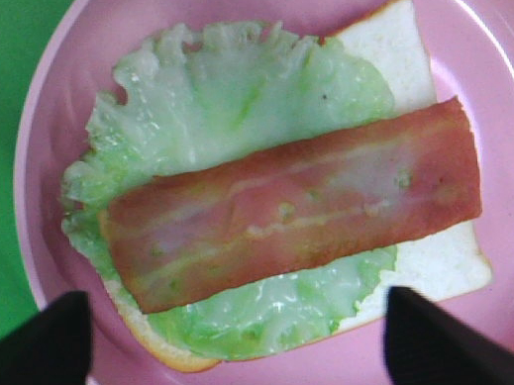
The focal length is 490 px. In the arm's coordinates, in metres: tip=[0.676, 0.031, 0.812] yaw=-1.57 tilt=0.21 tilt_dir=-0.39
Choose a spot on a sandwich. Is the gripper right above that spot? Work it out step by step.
Sandwich: pixel (217, 271)
Spot straight below the gripper: (224, 270)
Gap right in the image ≈ -0.002 m
Gap up in the image ≈ -0.001 m
Image right, in the arm's axes = (cos(yaw), sin(yaw)) = (cos(-1.57), sin(-1.57)) = (0.001, -1.000)
Image up, in the arm's axes = (-sin(yaw), cos(yaw)) = (1.000, 0.001)
Move = gap right · image right + gap up · image up = -0.002 · (0.001, -1.000) + (-0.001) · (1.000, 0.001) = (-0.001, 0.002) m
New position = tip + move = (0.676, 0.031) + (-0.001, 0.002) = (0.675, 0.033) m
Length of the move = √((-0.001)² + 0.002²) = 0.002 m
Lined up (within 0.02 m)? 0.002 < 0.02, so yes
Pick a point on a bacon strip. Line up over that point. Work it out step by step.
Bacon strip: pixel (310, 202)
Spot straight below the gripper: (224, 270)
Gap right in the image ≈ 0.029 m
Gap up in the image ≈ 0.022 m
Image right, in the arm's axes = (cos(yaw), sin(yaw)) = (cos(-1.57), sin(-1.57)) = (0.001, -1.000)
Image up, in the arm's axes = (-sin(yaw), cos(yaw)) = (1.000, 0.001)
Move = gap right · image right + gap up · image up = 0.029 · (0.001, -1.000) + 0.022 · (1.000, 0.001) = (0.022, -0.029) m
New position = tip + move = (0.676, 0.031) + (0.022, -0.029) = (0.698, 0.002) m
Length of the move = √(0.022² + (-0.029)²) = 0.036 m
Lined up before moving (within 0.02 m)? 0.036 ≥ 0.02, so no
